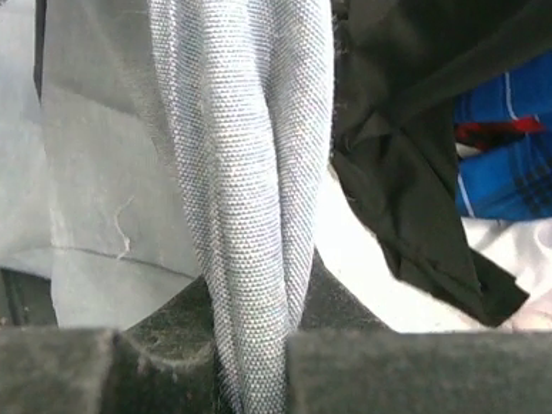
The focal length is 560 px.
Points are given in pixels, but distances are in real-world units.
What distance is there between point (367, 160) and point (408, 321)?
0.138 m

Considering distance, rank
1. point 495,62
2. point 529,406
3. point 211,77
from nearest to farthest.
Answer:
point 529,406 < point 211,77 < point 495,62

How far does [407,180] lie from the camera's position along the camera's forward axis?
1.530 feet

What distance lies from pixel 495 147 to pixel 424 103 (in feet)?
0.283

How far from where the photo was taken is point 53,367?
3.4cm

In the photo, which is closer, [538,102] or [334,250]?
[538,102]

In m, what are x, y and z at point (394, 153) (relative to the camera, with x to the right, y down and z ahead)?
(0.100, -0.046, 0.470)

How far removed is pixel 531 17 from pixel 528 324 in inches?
11.38

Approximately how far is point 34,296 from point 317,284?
1.258 feet

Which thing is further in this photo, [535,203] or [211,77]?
[535,203]

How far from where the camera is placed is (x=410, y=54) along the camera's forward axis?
40.4 cm

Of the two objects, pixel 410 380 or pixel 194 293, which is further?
pixel 194 293

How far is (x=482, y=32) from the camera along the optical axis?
0.320 meters

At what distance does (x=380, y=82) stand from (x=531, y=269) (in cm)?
19.1

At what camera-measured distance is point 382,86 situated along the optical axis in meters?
0.441

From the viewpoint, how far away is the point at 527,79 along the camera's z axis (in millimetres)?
337

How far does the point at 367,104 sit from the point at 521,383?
17.31 inches

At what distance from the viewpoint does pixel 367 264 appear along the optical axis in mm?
472

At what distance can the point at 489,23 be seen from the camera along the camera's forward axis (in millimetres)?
311

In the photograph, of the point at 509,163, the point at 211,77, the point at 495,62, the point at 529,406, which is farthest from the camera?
the point at 509,163

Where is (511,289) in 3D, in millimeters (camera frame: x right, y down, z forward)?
(186, 65, 442)

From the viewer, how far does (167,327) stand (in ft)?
0.260

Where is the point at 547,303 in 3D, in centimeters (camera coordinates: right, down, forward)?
(21.9, 7.8, 45.1)
